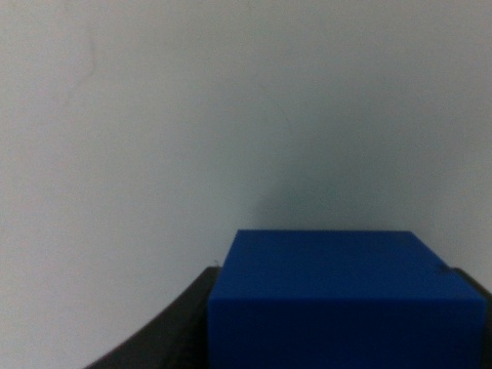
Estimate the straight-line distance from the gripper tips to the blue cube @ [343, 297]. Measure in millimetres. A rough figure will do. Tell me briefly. Something like 23 mm.
